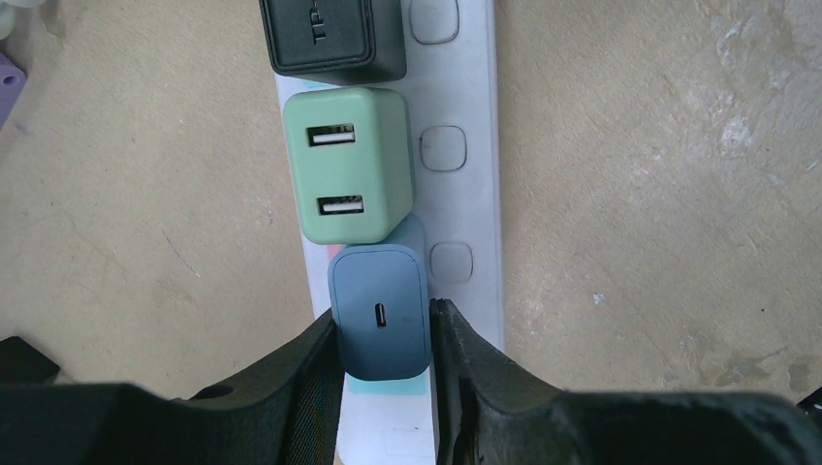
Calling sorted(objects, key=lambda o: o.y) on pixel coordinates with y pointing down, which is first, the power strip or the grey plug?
The power strip
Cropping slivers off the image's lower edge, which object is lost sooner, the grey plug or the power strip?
The grey plug
